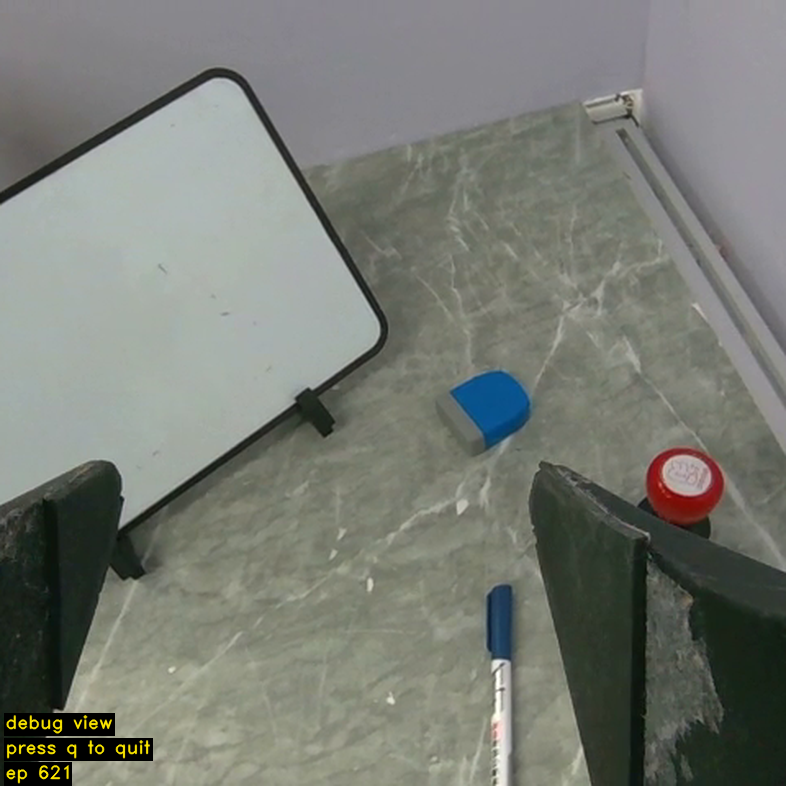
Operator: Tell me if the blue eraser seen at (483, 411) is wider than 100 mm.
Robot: no
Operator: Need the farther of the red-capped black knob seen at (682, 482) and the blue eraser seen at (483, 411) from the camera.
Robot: blue eraser
